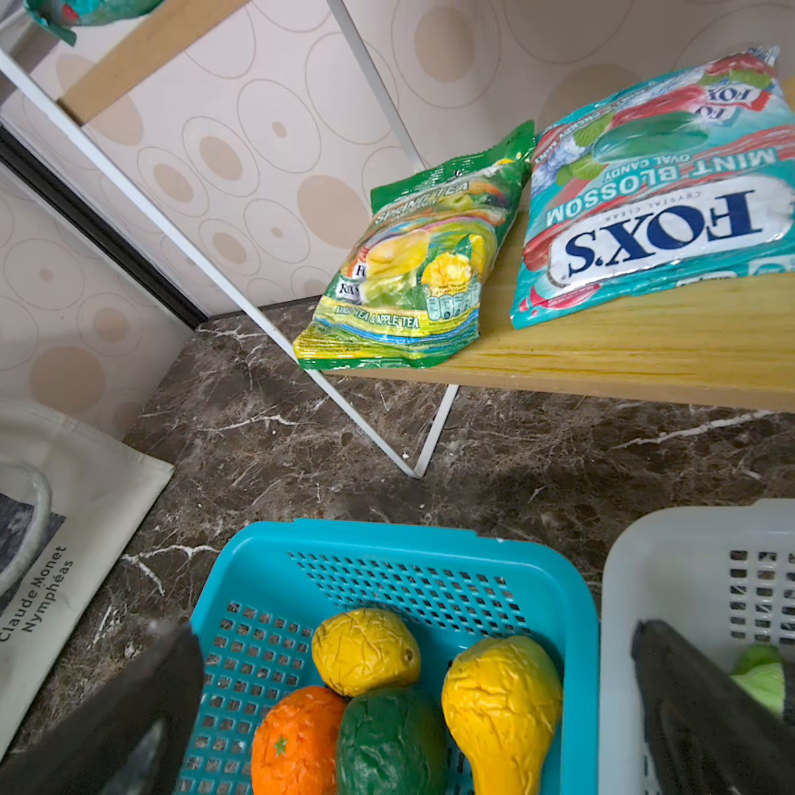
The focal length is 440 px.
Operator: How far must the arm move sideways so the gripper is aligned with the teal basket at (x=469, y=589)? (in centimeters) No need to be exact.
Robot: right: 3 centimeters
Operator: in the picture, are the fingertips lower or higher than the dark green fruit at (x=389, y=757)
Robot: higher
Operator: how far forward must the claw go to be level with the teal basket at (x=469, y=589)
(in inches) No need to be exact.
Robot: about 5 inches
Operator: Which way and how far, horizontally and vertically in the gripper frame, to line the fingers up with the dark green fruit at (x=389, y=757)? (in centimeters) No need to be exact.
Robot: left: 1 centimeter; down: 18 centimeters
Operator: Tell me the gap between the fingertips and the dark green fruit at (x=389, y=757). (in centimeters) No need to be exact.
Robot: about 20 centimeters
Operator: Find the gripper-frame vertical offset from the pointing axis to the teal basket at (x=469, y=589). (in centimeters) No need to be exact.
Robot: down: 13 centimeters
